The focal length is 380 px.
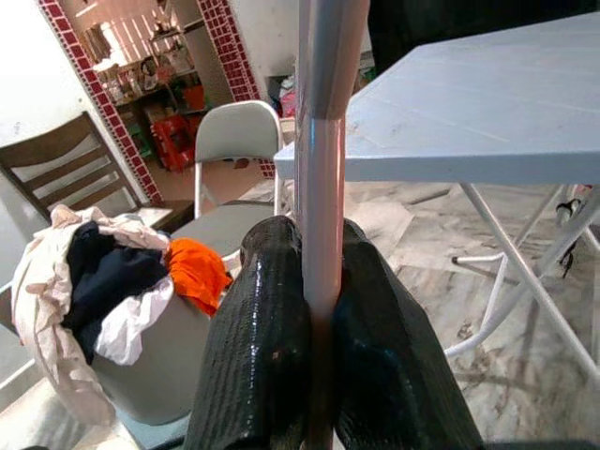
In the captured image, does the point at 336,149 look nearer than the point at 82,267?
Yes

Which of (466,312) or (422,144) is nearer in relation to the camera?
(422,144)

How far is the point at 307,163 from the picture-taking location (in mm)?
63

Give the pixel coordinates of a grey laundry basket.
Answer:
[149,374]

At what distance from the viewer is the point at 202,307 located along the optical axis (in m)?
0.817

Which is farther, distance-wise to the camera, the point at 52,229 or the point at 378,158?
the point at 52,229

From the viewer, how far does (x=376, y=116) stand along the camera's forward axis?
2.465 ft

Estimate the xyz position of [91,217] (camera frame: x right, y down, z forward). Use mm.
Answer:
(-447, -7, 810)

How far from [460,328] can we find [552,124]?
31.20 inches

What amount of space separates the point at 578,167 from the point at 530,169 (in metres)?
0.049

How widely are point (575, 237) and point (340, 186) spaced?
80.8cm

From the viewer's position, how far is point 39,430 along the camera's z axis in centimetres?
130.1

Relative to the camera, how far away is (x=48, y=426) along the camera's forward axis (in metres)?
1.308

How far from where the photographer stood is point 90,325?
70.1cm

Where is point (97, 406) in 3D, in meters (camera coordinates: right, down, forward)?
(-0.384, 0.351, 0.713)

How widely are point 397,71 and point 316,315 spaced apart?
3.539 feet

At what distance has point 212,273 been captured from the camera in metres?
0.866

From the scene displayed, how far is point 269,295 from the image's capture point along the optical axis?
61mm
